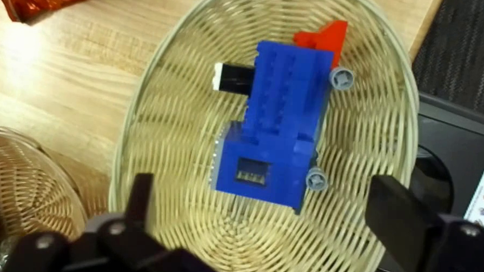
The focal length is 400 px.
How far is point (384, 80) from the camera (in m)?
0.215
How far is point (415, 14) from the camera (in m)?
0.255
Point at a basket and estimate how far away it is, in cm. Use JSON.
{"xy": [259, 243], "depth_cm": 28.4}
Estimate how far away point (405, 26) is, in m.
0.257
